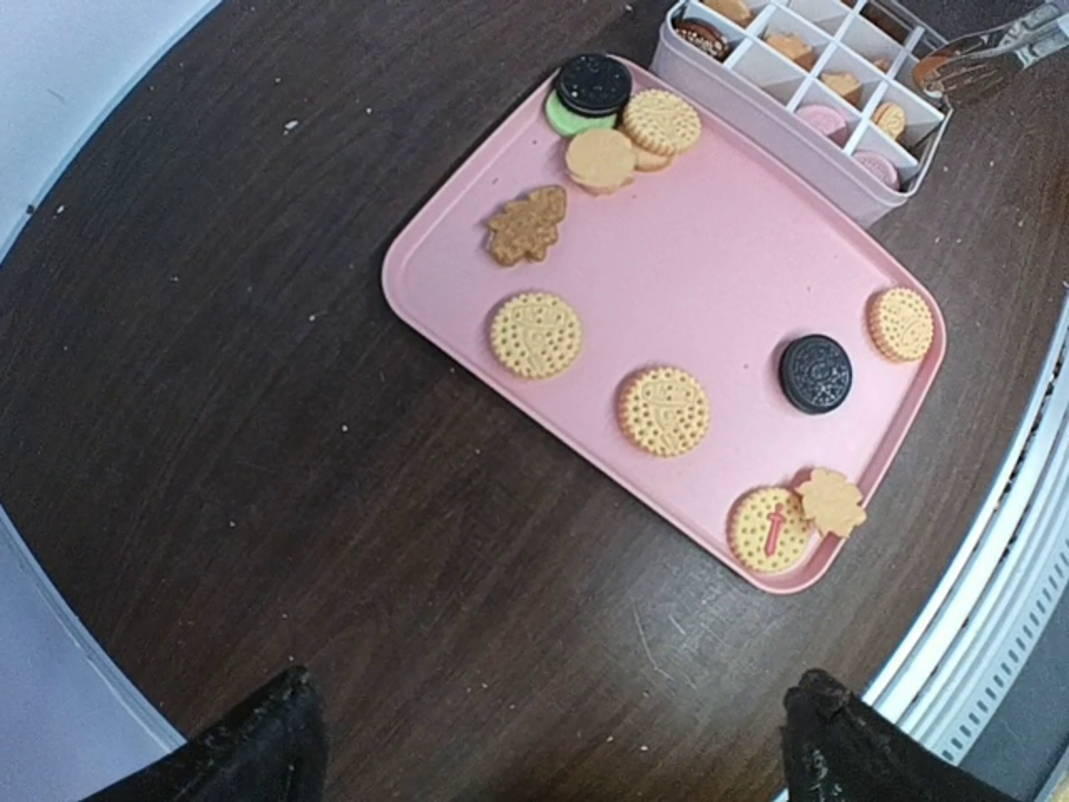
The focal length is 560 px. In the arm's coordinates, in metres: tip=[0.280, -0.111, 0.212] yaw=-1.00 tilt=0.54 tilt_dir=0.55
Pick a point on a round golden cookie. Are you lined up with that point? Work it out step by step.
Round golden cookie: pixel (537, 333)
Spot straight below the gripper: (549, 560)
Gap right in the picture ≈ -0.007 m
Gap up in the picture ≈ 0.120 m
Picture right, in the arm's axes = (cos(yaw), sin(yaw)) = (cos(-1.00), sin(-1.00)) = (0.540, -0.841)
Picture up, in the arm's axes = (-sin(yaw), cos(yaw)) = (0.841, 0.540)
Move = gap right × picture right + gap up × picture up = -0.007 × (0.540, -0.841) + 0.120 × (0.841, 0.540) = (0.097, 0.071) m
New position = tip + move = (0.280, -0.111) + (0.097, 0.071) = (0.377, -0.040) m
Length of the move = √(0.097² + 0.071²) = 0.120 m
Lined up (within 0.02 m)? 0.120 ≥ 0.02, so no
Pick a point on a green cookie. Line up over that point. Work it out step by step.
Green cookie: pixel (570, 124)
Spot straight below the gripper: (549, 560)
Gap right in the picture ≈ 0.011 m
Gap up in the picture ≈ 0.253 m
Picture right, in the arm's axes = (cos(yaw), sin(yaw)) = (cos(-1.00), sin(-1.00)) = (0.540, -0.841)
Picture up, in the arm's axes = (-sin(yaw), cos(yaw)) = (0.841, 0.540)
Move = gap right × picture right + gap up × picture up = 0.011 × (0.540, -0.841) + 0.253 × (0.841, 0.540) = (0.219, 0.127) m
New position = tip + move = (0.280, -0.111) + (0.219, 0.127) = (0.499, 0.016) m
Length of the move = √(0.219² + 0.127²) = 0.253 m
Lined up already (within 0.02 m)? 0.253 ≥ 0.02, so no
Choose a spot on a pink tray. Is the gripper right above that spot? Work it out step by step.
Pink tray: pixel (719, 259)
Spot straight below the gripper: (549, 560)
Gap right in the picture ≈ 0.099 m
Gap up in the picture ≈ 0.171 m
Picture right, in the arm's axes = (cos(yaw), sin(yaw)) = (cos(-1.00), sin(-1.00)) = (0.540, -0.841)
Picture up, in the arm's axes = (-sin(yaw), cos(yaw)) = (0.841, 0.540)
Move = gap right × picture right + gap up × picture up = 0.099 × (0.540, -0.841) + 0.171 × (0.841, 0.540) = (0.197, 0.009) m
New position = tip + move = (0.280, -0.111) + (0.197, 0.009) = (0.477, -0.102) m
Length of the move = √(0.197² + 0.009²) = 0.197 m
Lined up (within 0.02 m)? 0.197 ≥ 0.02, so no
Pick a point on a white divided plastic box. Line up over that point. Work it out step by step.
White divided plastic box: pixel (770, 82)
Spot straight below the gripper: (549, 560)
Gap right in the picture ≈ 0.137 m
Gap up in the picture ≈ 0.286 m
Picture right, in the arm's axes = (cos(yaw), sin(yaw)) = (cos(-1.00), sin(-1.00)) = (0.540, -0.841)
Picture up, in the arm's axes = (-sin(yaw), cos(yaw)) = (0.841, 0.540)
Move = gap right × picture right + gap up × picture up = 0.137 × (0.540, -0.841) + 0.286 × (0.841, 0.540) = (0.315, 0.039) m
New position = tip + move = (0.280, -0.111) + (0.315, 0.039) = (0.595, -0.072) m
Length of the move = √(0.315² + 0.039²) = 0.317 m
Lined up already (within 0.02 m)? 0.317 ≥ 0.02, so no
